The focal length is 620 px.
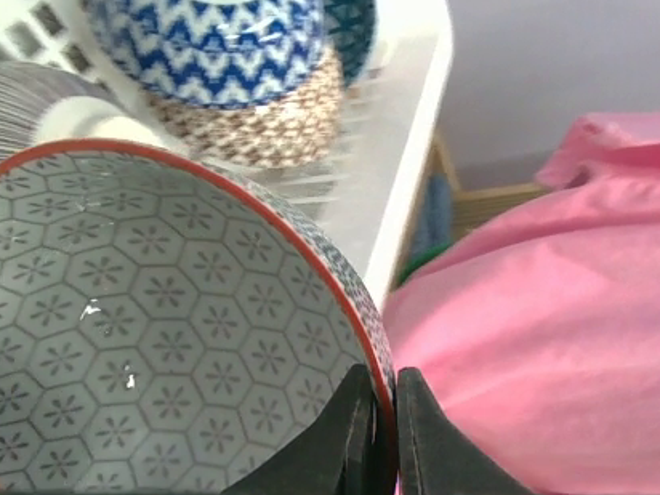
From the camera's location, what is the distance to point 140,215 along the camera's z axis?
0.528 feet

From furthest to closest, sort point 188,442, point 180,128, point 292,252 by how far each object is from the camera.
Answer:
point 180,128, point 188,442, point 292,252

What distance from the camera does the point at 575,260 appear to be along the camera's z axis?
0.458 metres

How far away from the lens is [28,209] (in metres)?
0.156

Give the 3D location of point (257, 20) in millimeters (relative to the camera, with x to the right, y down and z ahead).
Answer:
(-31, -99, 289)

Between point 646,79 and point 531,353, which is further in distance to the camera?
point 646,79

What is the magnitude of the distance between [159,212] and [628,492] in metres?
0.515

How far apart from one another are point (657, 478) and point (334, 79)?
0.422 m

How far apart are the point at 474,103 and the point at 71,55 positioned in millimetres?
504

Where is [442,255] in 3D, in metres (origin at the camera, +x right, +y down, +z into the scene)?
(0.093, 0.007, 0.509)

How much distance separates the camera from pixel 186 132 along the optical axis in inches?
13.26

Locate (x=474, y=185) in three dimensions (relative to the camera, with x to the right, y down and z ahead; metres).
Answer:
(0.191, -0.082, 0.818)

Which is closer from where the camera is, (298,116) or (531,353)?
(298,116)

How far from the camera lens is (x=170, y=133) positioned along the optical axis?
346 millimetres

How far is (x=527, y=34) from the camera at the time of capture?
2.125ft

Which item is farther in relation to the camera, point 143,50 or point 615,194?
point 615,194

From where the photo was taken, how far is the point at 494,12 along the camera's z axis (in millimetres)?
640

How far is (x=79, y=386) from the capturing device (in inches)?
6.98

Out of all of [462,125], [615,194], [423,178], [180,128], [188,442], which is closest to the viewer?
[188,442]

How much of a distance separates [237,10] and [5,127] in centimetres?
10.6

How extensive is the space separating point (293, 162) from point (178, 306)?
0.624 feet

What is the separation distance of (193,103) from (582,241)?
0.988 feet

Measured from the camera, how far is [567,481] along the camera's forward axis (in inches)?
20.80
